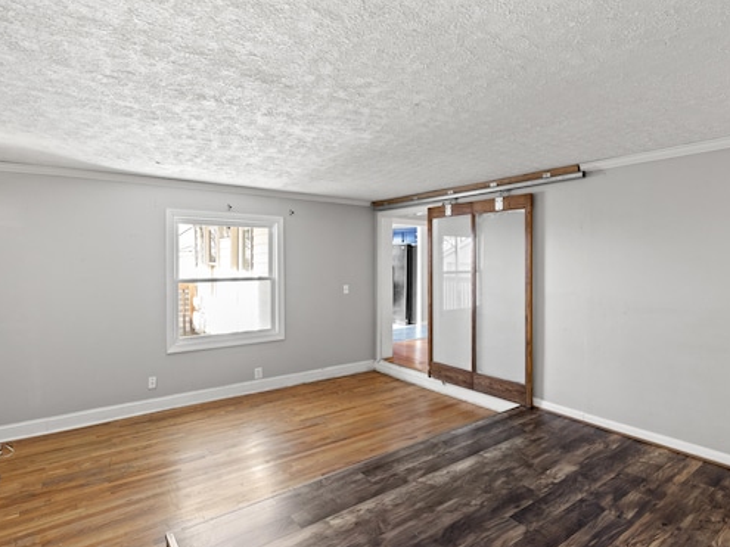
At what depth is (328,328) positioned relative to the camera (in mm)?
5729

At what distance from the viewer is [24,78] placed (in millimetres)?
2063

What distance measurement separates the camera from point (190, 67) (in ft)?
6.13

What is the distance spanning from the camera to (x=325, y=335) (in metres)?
5.70

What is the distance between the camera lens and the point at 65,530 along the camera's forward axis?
104 inches

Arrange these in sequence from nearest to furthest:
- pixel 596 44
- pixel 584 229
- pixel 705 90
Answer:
1. pixel 596 44
2. pixel 705 90
3. pixel 584 229

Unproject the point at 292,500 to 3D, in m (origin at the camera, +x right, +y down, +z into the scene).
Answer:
(-0.43, 1.37, 2.65)

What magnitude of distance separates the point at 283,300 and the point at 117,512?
2.85 meters

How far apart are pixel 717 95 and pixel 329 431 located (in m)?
3.71

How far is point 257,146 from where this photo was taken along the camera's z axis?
10.3ft

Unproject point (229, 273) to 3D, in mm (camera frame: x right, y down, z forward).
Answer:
(-1581, -7, 5142)

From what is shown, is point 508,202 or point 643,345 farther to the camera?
point 508,202

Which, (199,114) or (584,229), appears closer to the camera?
(199,114)

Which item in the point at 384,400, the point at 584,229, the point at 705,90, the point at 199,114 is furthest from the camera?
the point at 384,400

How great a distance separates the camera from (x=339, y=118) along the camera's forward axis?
98.5 inches

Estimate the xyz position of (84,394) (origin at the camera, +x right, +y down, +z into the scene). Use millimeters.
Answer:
(-2614, 1129, 4237)

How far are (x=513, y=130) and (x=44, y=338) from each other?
171 inches

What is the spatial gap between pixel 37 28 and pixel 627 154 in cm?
368

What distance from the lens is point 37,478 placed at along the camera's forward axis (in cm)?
327

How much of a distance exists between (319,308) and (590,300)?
10.8 ft

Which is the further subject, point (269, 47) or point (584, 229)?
point (584, 229)

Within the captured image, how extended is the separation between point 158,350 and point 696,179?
16.6ft

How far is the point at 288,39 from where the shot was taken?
160 cm
